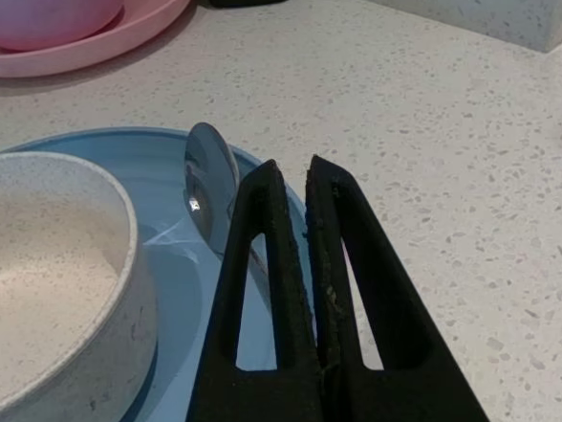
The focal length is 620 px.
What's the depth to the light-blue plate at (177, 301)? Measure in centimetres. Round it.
23 cm.
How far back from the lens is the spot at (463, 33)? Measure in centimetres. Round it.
37 cm.
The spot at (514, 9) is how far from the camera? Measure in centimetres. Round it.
35 cm.
